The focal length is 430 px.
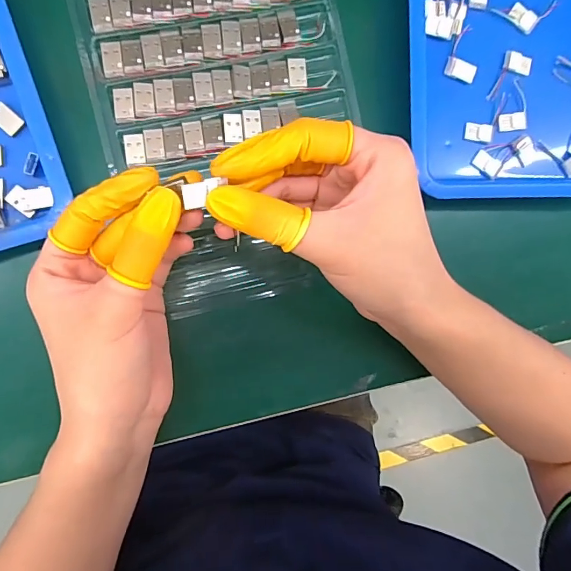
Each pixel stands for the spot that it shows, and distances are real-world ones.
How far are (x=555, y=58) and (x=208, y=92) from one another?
245 mm

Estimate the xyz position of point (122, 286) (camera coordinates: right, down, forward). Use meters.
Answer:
(-0.069, 0.000, 0.178)

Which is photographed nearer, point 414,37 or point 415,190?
point 415,190

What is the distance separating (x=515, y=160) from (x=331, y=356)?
7.39 inches

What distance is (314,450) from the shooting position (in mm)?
411

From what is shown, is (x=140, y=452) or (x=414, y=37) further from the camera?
(x=414, y=37)

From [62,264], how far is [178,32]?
0.541 ft

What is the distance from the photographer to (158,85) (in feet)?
0.841

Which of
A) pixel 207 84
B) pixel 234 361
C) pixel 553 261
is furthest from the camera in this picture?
pixel 553 261

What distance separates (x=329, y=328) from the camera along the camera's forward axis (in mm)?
293

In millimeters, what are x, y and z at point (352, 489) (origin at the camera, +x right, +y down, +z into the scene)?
(54, 167, 360)

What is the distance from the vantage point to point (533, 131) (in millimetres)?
307

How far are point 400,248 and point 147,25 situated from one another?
0.208 meters

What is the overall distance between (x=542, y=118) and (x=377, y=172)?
198 millimetres

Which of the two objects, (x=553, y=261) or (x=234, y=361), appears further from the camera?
(x=553, y=261)

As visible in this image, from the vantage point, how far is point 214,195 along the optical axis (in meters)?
0.175

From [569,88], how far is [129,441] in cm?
36.7

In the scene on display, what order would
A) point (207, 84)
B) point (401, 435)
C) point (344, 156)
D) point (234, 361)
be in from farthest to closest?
point (401, 435), point (234, 361), point (207, 84), point (344, 156)

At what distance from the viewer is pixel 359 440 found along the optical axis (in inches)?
19.09

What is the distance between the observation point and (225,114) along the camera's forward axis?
264 mm

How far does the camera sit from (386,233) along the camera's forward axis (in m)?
0.189

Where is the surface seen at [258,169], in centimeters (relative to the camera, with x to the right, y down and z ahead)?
(-1.2, -5.0, 18.3)

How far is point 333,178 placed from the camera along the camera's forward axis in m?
0.209
